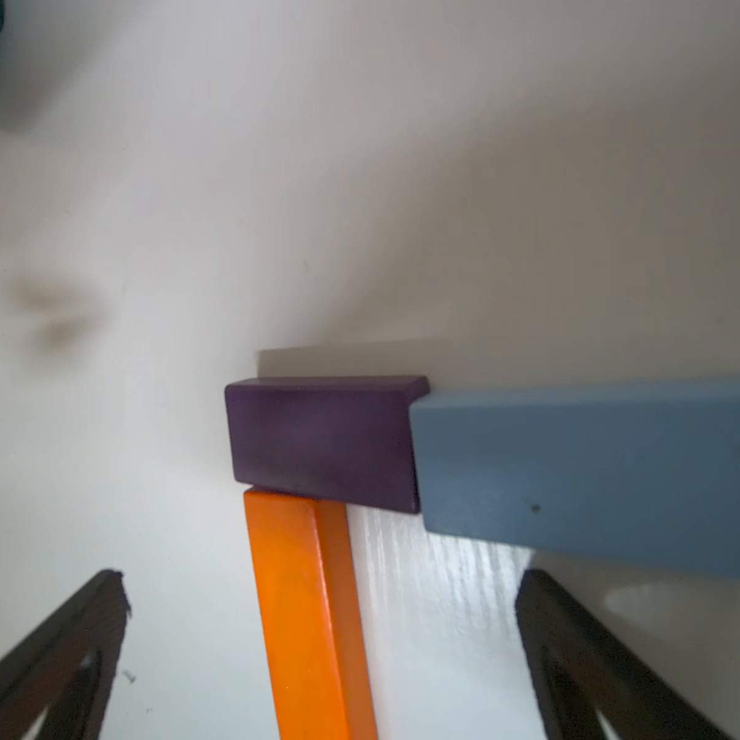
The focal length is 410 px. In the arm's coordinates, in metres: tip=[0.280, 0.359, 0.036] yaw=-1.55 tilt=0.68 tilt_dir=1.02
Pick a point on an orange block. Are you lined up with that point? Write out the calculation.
Orange block: at (308, 609)
Going straight down, the gripper lands at: (377, 541)
Error right in the image ≈ -0.016 m
Error up in the image ≈ -0.021 m
Image right, in the arm's axes = (cos(yaw), sin(yaw)) = (cos(-1.55), sin(-1.55)) = (0.021, -1.000)
Image up, in the arm's axes = (-sin(yaw), cos(yaw)) = (1.000, 0.021)
Move = error right × image right + error up × image up = -0.016 × (0.021, -1.000) + (-0.021) × (1.000, 0.021) = (-0.021, 0.016) m
New position = tip + move = (0.280, 0.359) + (-0.021, 0.016) = (0.259, 0.375) m
Distance to move = √((-0.021)² + 0.016²) = 0.026 m
Lined up (within 0.02 m)? 0.026 ≥ 0.02, so no
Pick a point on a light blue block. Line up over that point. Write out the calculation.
Light blue block: at (607, 475)
Going straight down, the gripper lands at: (377, 541)
Error right in the image ≈ 0.053 m
Error up in the image ≈ 0.034 m
Image right, in the arm's axes = (cos(yaw), sin(yaw)) = (cos(-1.55), sin(-1.55)) = (0.021, -1.000)
Image up, in the arm's axes = (-sin(yaw), cos(yaw)) = (1.000, 0.021)
Move = error right × image right + error up × image up = 0.053 × (0.021, -1.000) + 0.034 × (1.000, 0.021) = (0.035, -0.052) m
New position = tip + move = (0.280, 0.359) + (0.035, -0.052) = (0.315, 0.307) m
Distance to move = √(0.035² + (-0.052)²) = 0.063 m
Lined up to begin with (within 0.02 m)? 0.063 ≥ 0.02, so no
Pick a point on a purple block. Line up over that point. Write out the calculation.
Purple block: at (323, 442)
Going straight down, the gripper lands at: (377, 541)
Error right in the image ≈ -0.009 m
Error up in the image ≈ 0.029 m
Image right, in the arm's axes = (cos(yaw), sin(yaw)) = (cos(-1.55), sin(-1.55)) = (0.021, -1.000)
Image up, in the arm's axes = (-sin(yaw), cos(yaw)) = (1.000, 0.021)
Move = error right × image right + error up × image up = -0.009 × (0.021, -1.000) + 0.029 × (1.000, 0.021) = (0.029, 0.010) m
New position = tip + move = (0.280, 0.359) + (0.029, 0.010) = (0.309, 0.369) m
Distance to move = √(0.029² + 0.010²) = 0.031 m
Lined up to begin with (within 0.02 m)? 0.031 ≥ 0.02, so no
